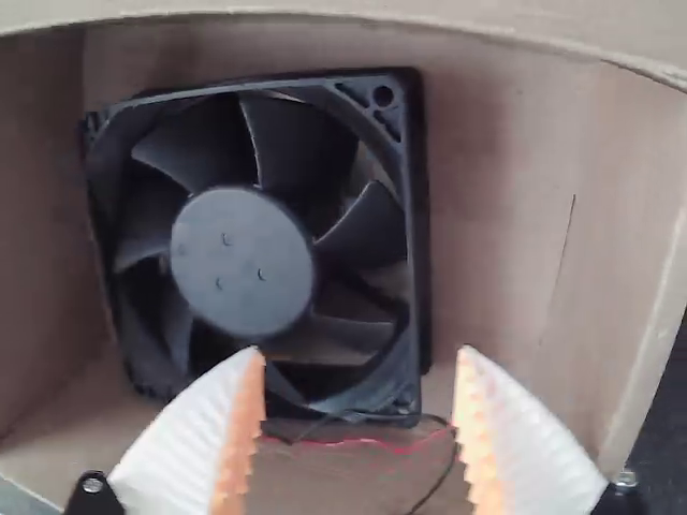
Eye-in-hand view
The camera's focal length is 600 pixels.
Guess how far the fan located at (258, 237) is from the lens.
15.2 cm.
Point (571, 215) from the fan located at (258, 237), distance?
8.6 cm.
How far back from the lens is point (571, 215)?
15.5 cm.
Would you say point (516, 278) is behind point (362, 117), depth-wise, from the camera's view?
Yes.
Could you estimate how far point (552, 383) is from the camera?
14.7 cm.
For the log: distance between point (516, 278) and point (615, 247)?
6.4 cm.
Report the depth value at point (527, 196).
15.8 cm.
what depth is point (615, 247) at
10.5 cm.
